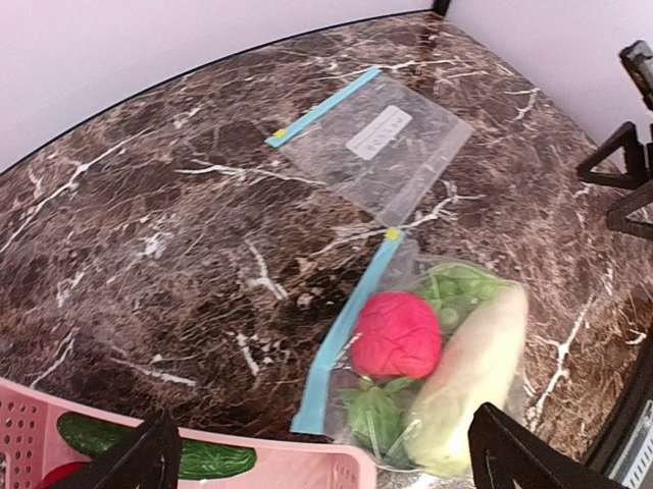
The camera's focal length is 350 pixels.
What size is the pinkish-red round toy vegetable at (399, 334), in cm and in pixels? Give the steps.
Actual size ≈ 6.1 cm
Opposite edges: (354, 333), (440, 336)
Size in pixels = sqrt((440 - 354)^2 + (336 - 333)^2) = 86 px
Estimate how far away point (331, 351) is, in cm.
23.5
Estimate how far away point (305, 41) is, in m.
0.508
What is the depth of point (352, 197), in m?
0.371
